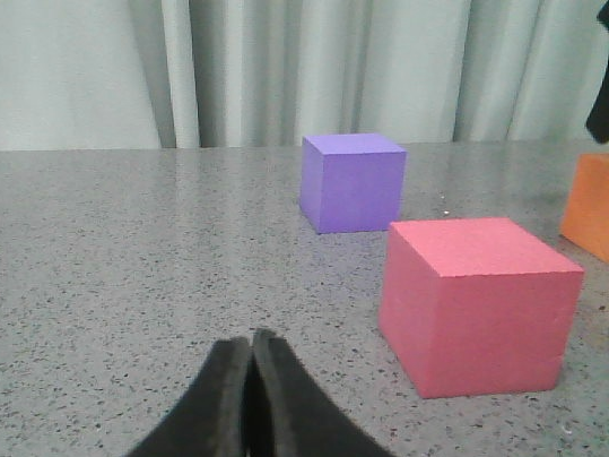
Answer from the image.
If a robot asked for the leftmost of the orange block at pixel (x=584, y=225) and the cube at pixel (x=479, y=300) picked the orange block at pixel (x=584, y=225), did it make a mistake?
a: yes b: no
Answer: a
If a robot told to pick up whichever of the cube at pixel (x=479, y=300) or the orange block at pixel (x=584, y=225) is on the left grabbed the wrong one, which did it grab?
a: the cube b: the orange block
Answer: b
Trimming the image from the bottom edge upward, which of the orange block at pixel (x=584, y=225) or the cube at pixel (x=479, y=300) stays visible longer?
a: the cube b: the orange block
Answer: b
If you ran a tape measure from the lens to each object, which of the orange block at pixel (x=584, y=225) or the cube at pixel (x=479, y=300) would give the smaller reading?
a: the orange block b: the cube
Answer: b
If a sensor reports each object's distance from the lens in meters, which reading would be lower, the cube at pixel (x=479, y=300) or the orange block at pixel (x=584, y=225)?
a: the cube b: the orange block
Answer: a
